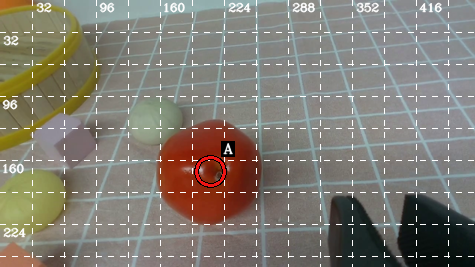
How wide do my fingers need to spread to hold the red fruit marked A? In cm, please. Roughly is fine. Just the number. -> 8
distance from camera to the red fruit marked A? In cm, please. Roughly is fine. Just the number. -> 23
